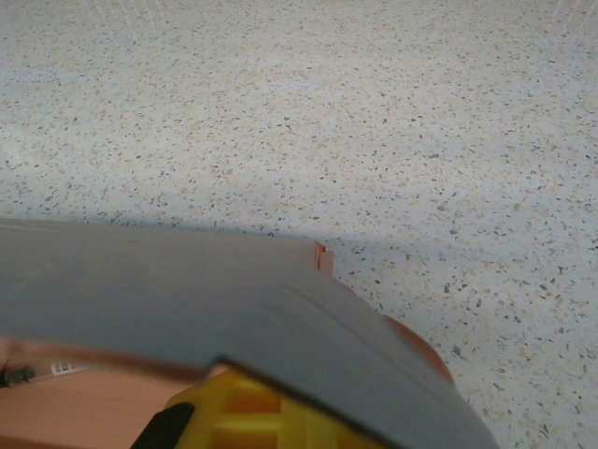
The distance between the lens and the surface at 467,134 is 25.2 cm.
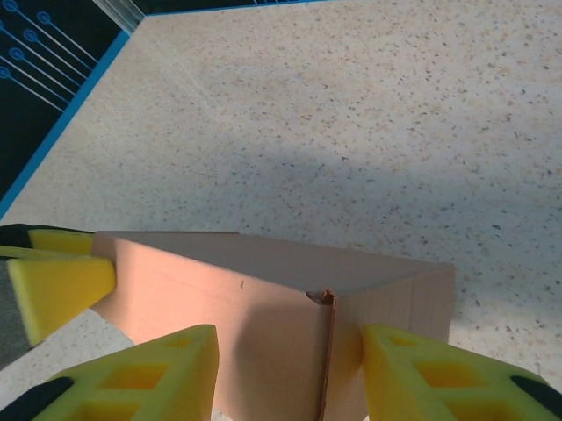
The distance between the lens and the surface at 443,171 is 21.5 cm.
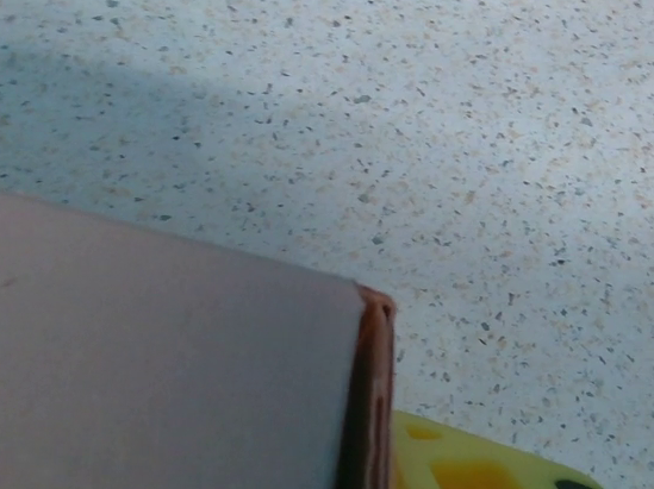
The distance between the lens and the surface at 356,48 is 20.2 cm.
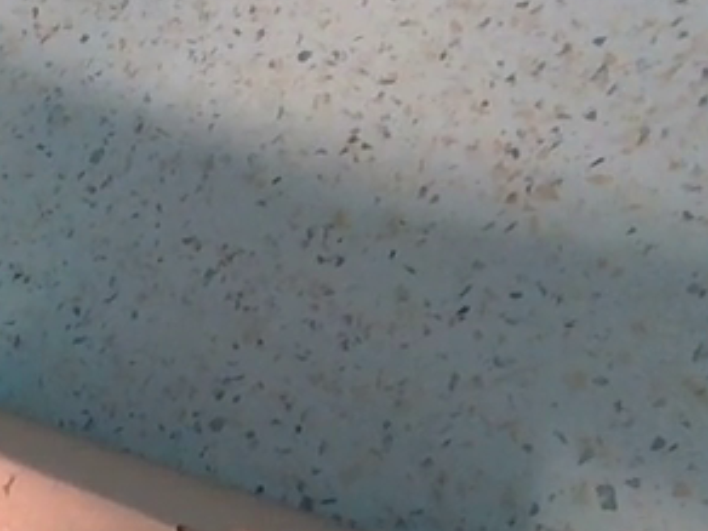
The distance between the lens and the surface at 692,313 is 17.8 cm.
